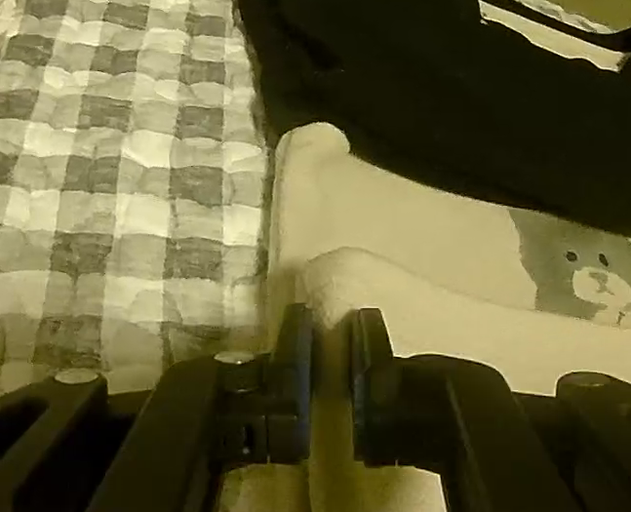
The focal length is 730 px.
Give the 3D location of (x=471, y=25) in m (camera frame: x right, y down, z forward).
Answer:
(0.084, -0.122, 0.371)

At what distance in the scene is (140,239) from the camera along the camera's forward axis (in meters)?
0.223

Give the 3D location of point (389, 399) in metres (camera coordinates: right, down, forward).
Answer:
(0.011, 0.021, 0.104)

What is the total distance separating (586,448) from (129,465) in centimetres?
5.4

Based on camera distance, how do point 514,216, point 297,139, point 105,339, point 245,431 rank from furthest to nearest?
point 514,216
point 297,139
point 105,339
point 245,431

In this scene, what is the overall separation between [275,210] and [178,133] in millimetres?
51

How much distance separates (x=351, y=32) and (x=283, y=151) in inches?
3.57

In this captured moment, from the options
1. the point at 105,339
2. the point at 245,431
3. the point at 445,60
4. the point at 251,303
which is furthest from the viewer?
the point at 445,60

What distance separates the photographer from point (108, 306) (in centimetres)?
20.6

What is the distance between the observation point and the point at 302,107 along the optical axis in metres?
0.264

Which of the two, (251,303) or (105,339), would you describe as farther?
(251,303)

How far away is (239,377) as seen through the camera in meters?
0.105

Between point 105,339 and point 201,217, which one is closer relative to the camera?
point 105,339

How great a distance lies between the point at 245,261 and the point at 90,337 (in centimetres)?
5.7

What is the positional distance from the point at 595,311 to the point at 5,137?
0.232 metres

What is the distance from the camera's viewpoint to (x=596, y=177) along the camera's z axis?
0.327m

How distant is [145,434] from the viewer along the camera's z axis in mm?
82

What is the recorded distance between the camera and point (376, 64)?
0.302 meters

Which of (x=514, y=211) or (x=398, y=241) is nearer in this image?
(x=398, y=241)

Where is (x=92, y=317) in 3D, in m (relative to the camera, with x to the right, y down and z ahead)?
(-0.063, 0.019, 0.201)

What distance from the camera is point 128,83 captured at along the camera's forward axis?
0.870 feet

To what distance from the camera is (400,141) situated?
0.281 metres

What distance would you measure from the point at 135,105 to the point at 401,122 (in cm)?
10.5
